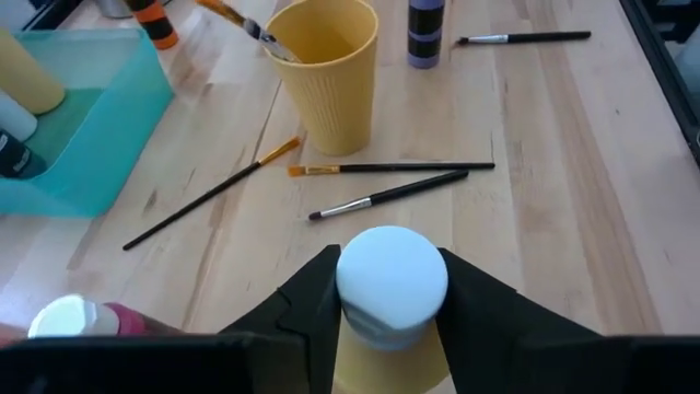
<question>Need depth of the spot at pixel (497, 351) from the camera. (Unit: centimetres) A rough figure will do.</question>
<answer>Approximately 6cm</answer>
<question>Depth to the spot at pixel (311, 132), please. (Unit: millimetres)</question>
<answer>Approximately 298mm</answer>
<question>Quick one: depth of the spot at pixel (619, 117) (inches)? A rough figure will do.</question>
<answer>Approximately 12in</answer>
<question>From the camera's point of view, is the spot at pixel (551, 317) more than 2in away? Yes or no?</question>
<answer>Yes</answer>
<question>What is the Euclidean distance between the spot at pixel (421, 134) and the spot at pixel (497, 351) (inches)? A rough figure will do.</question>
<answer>Approximately 11in</answer>
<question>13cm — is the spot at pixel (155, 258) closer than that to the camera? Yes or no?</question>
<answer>No</answer>
